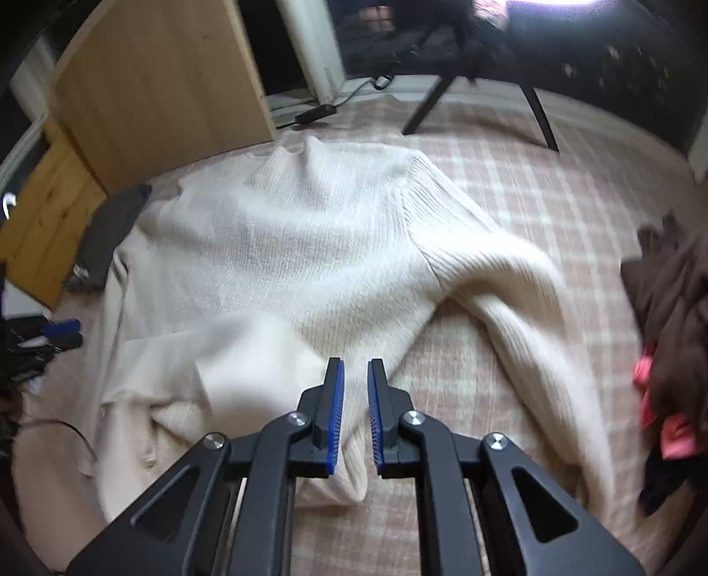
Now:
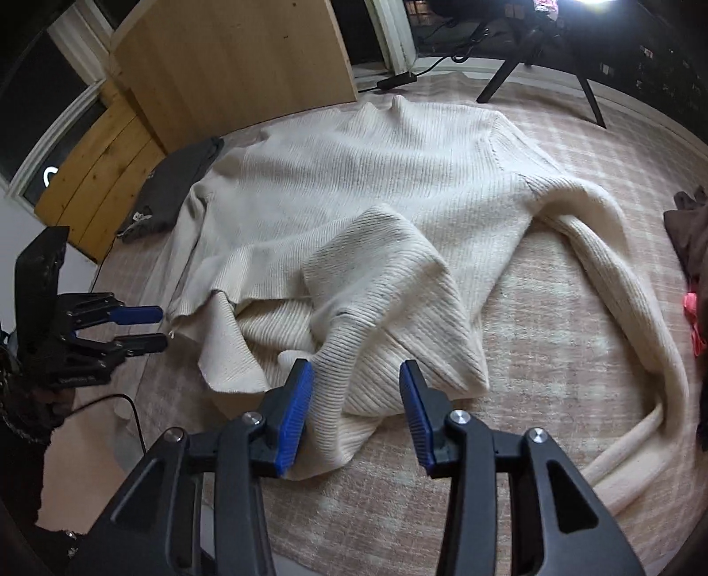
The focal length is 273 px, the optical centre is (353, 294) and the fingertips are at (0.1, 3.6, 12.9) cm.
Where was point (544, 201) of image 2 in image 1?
[451, 286]
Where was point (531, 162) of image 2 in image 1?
[452, 218]
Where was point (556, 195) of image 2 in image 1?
[469, 276]
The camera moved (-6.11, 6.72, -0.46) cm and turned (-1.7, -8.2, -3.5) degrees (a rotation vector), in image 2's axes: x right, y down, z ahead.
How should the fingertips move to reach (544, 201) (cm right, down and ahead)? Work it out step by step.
Match in image 1: (451, 286)
Lens distortion: too large to triangulate
Depth by eye ≈ 17.8 cm
Right of the camera ≈ 16.0 cm
Down from the camera ≈ -7.8 cm
Offset = (right, down, depth) - fingertips = (16.0, -7.8, 17.8) - (0.1, 3.6, 12.9) = (15.9, -11.4, 4.9) cm
If I closed now, would that point be between the fingertips? no
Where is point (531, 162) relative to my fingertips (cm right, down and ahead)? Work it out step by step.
Match in image 1: (452, 218)
Lens distortion: too large to triangulate
Depth by eye ≈ 20.9 cm
Right of the camera ≈ 18.1 cm
Down from the camera ≈ -13.4 cm
Offset = (right, down, depth) - fingertips = (18.1, -13.4, 20.9) - (0.1, 3.6, 12.9) = (18.0, -17.0, 8.0) cm
If I closed now, would that point be between the fingertips? no
